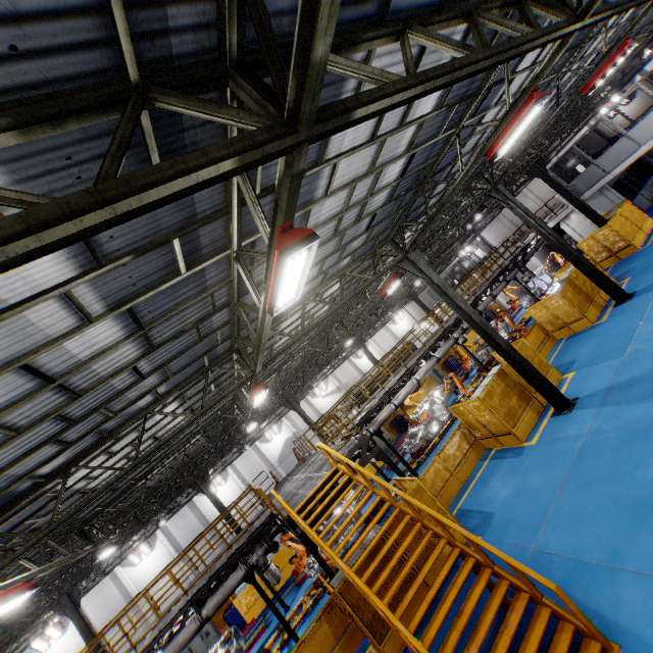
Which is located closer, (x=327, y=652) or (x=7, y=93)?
(x=7, y=93)

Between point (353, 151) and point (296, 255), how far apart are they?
3181mm

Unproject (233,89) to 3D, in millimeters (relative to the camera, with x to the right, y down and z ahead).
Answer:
(-923, -2346, 3229)

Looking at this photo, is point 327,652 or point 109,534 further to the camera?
point 109,534

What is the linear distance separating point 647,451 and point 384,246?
10043mm

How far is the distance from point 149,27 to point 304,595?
768 inches

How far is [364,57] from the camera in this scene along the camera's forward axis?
4.56 m

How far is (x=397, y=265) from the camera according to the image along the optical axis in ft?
42.0

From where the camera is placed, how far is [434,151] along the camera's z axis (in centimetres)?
955

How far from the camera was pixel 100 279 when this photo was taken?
13.7 ft

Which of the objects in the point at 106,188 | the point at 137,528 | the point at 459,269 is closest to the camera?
the point at 106,188

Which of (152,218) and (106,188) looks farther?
(152,218)

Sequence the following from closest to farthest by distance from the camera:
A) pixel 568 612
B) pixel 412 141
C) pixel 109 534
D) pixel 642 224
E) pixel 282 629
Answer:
pixel 568 612 < pixel 412 141 < pixel 109 534 < pixel 282 629 < pixel 642 224

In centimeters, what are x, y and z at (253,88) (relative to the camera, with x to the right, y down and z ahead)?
(-68, -222, 304)

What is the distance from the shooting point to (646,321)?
12.4 m

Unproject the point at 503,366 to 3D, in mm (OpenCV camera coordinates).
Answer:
(7226, 1645, 13328)

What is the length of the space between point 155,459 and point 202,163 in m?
14.6

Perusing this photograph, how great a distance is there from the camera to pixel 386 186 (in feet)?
28.9

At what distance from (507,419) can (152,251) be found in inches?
510

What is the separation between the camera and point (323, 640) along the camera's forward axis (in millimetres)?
9883

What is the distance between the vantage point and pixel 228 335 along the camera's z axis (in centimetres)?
892

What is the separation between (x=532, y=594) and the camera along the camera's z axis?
20.2ft

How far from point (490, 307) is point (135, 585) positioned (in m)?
42.8
